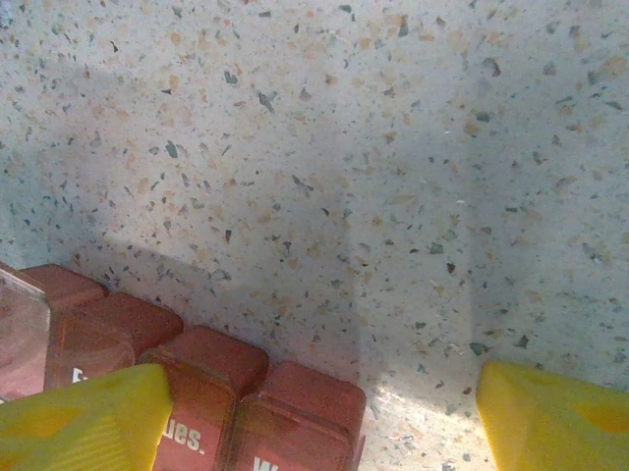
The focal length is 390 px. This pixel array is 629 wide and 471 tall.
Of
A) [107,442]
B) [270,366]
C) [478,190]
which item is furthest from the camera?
[270,366]

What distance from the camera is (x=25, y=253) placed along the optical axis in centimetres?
13.2

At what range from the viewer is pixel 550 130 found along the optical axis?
0.082m

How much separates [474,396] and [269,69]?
9.8 cm

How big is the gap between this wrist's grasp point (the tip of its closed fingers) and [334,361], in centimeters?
1.2

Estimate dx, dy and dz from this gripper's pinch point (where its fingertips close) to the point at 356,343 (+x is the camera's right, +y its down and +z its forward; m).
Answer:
(0.009, -0.007, 0.009)

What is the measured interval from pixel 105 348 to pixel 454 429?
0.302 feet

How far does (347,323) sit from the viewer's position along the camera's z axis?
102 millimetres

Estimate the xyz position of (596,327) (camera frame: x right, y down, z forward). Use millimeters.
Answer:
(63, 20, 85)

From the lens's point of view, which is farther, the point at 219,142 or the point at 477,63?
the point at 219,142

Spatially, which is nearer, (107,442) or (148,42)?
(107,442)

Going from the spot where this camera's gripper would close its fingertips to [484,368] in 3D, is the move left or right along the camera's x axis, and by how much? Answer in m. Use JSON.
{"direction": "right", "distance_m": 0.038}

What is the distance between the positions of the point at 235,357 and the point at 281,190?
0.045 meters

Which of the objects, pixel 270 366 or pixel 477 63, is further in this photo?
pixel 270 366

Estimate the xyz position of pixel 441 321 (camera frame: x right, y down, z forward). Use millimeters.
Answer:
(31, 20, 95)

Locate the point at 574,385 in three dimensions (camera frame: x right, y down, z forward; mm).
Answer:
(51, 29, 76)

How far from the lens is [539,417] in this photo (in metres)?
0.069

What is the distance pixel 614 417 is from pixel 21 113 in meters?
0.175

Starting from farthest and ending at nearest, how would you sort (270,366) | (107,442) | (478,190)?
(270,366), (478,190), (107,442)

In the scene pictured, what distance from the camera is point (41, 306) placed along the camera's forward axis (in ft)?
0.340

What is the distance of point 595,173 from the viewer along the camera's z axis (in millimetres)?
81

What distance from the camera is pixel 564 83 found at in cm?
8.0

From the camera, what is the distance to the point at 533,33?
81 millimetres

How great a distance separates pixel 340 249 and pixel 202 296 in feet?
0.146

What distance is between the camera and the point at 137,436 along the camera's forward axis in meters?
0.079

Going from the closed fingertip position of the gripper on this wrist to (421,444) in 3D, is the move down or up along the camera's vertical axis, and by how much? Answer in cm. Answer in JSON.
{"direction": "down", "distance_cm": 2.0}

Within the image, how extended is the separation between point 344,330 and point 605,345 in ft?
0.197
